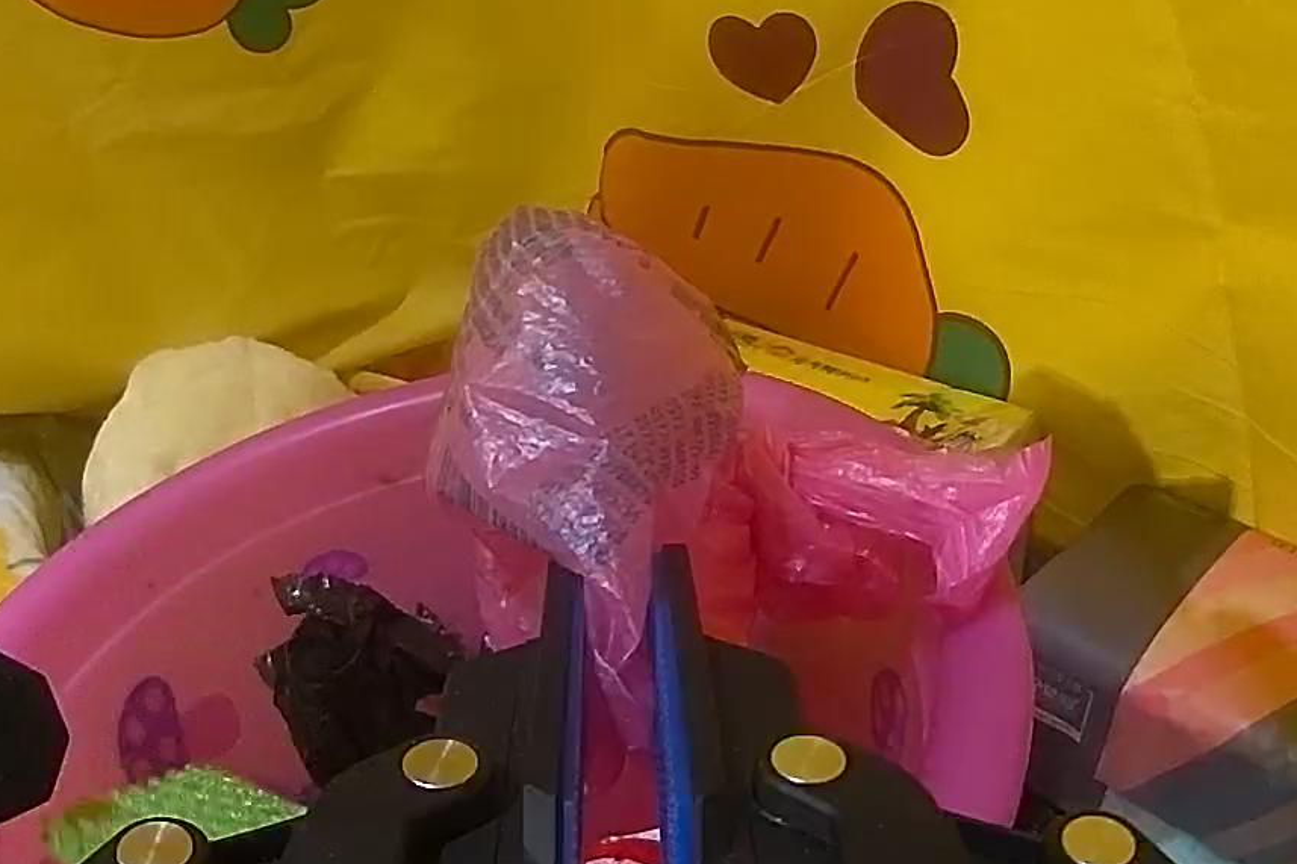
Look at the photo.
[request] Planning a pinch grasp on the pink plastic bag located at (584,397): how wide is it? Roughly is fine.
[reply] 0.04m
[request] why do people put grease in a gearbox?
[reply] It reduces friction and wear between the gear teeth.
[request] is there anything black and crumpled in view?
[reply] Yes, there is.
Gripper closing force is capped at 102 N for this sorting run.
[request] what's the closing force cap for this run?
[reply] The closing force is capped at 102 N.
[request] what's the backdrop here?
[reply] A yellow sheet printed with cartoon carrots and hearts.
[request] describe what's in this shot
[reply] A black gripper with blue-lined jaws holds a clear printed plastic bag over a pink tub containing crumpled plastic and other items, with a yellow patterned sheet behind.
